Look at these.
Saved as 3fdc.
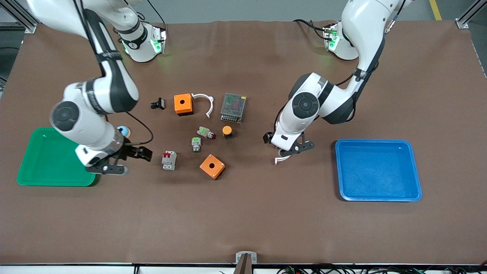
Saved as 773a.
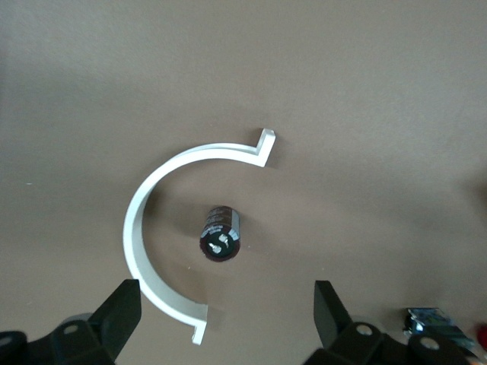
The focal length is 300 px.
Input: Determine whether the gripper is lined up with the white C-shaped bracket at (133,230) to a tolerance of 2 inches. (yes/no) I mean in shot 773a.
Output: no
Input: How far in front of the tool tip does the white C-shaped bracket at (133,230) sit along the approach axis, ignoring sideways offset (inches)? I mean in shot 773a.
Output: That'd be 2.9 inches.
